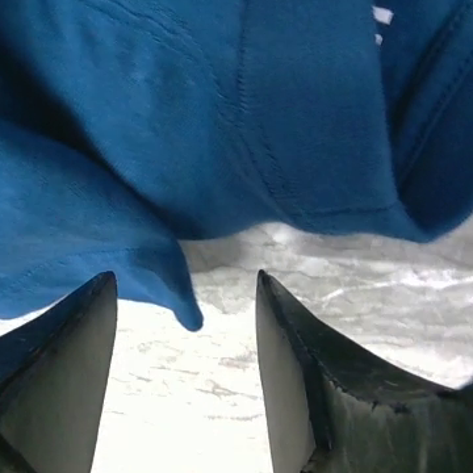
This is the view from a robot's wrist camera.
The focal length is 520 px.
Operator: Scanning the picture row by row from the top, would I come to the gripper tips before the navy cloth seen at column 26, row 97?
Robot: No.
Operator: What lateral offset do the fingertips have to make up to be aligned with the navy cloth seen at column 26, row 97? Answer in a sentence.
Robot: The off-center distance of the navy cloth seen at column 26, row 97 from the gripper centerline is 3.6 centimeters left.
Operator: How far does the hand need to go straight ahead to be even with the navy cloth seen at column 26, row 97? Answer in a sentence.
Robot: Measured along the approach axis, the fingertips are short of the navy cloth seen at column 26, row 97 by 1.8 centimeters.
